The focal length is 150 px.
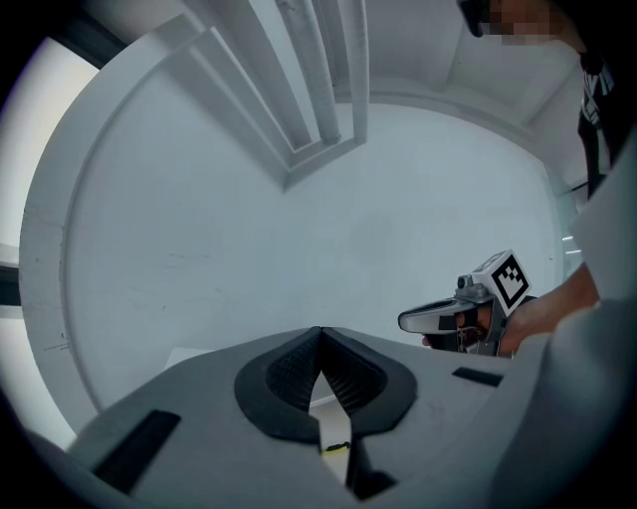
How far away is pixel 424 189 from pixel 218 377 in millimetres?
1089

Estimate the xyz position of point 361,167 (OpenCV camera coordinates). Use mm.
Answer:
(271, -564, 872)

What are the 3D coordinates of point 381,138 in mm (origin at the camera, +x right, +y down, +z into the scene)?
(438, -824, 864)

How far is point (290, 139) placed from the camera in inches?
36.83

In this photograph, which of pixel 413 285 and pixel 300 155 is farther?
pixel 300 155

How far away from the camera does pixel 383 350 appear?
71 mm

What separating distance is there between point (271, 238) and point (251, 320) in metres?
0.514

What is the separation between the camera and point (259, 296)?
33.54 inches

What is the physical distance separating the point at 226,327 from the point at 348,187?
101.9cm

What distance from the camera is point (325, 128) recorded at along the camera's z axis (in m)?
0.841

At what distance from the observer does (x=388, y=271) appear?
30.22 inches

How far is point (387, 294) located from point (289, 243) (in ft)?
2.122

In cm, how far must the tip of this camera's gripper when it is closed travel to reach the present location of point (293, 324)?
84.6

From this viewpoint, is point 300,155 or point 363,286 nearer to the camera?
point 363,286

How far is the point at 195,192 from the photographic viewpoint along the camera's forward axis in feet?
1.342

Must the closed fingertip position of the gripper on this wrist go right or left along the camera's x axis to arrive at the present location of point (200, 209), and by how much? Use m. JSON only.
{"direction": "left", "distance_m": 0.433}

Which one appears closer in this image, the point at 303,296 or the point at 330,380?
the point at 330,380

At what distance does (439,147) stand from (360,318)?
127.8 cm

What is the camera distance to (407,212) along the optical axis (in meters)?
0.778

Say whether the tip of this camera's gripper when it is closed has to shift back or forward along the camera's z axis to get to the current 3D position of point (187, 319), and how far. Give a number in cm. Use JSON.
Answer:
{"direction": "forward", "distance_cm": 30.4}

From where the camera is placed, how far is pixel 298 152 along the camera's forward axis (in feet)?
3.272

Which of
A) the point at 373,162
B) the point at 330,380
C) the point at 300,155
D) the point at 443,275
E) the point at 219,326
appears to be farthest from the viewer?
the point at 300,155

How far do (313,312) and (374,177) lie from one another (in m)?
0.903

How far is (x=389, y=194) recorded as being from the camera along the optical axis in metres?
0.813

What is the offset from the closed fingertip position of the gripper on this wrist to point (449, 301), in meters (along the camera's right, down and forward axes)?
(0.199, 0.022, 0.081)

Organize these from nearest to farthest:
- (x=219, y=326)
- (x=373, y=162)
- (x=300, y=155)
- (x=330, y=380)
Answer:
1. (x=330, y=380)
2. (x=219, y=326)
3. (x=373, y=162)
4. (x=300, y=155)

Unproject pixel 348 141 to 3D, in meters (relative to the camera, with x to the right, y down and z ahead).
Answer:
(0.207, -0.810, 0.916)
